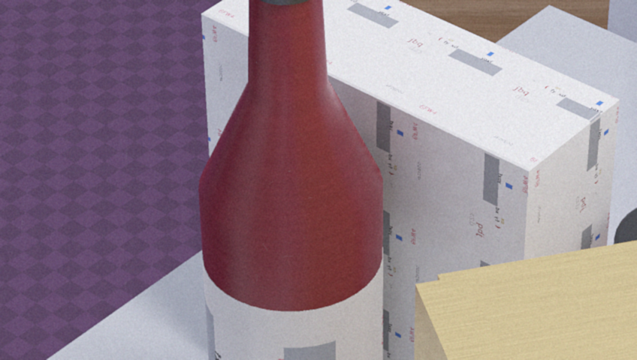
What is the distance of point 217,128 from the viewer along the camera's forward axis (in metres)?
0.996

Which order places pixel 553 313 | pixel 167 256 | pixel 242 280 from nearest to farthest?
pixel 553 313 < pixel 242 280 < pixel 167 256

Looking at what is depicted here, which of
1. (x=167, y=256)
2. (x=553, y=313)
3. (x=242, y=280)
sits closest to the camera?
(x=553, y=313)

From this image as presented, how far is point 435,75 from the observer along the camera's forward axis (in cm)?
92.1

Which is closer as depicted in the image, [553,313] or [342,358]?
[553,313]

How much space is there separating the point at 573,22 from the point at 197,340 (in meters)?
0.356

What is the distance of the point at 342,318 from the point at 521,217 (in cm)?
8.5

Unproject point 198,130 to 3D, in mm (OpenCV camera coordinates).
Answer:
(-153, -63, 2809)

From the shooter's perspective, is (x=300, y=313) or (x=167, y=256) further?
(x=167, y=256)

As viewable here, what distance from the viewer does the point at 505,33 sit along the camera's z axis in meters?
2.569

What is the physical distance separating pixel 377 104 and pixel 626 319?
0.675 feet

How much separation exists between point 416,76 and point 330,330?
113 mm

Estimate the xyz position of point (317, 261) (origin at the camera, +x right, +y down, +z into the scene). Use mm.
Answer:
(0, 33, 880)

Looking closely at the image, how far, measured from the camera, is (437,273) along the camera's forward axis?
94.0 centimetres

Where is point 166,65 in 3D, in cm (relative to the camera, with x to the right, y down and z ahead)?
(-20.3, -15.3, 292.6)

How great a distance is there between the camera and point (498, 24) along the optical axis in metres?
2.584

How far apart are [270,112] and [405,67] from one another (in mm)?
89

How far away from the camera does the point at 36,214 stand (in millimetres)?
2678

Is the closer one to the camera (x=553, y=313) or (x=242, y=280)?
(x=553, y=313)

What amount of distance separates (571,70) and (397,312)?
357 mm

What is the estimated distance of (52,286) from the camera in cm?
257.0

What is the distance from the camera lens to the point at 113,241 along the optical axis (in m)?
2.634

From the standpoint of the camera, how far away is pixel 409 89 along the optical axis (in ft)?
2.997
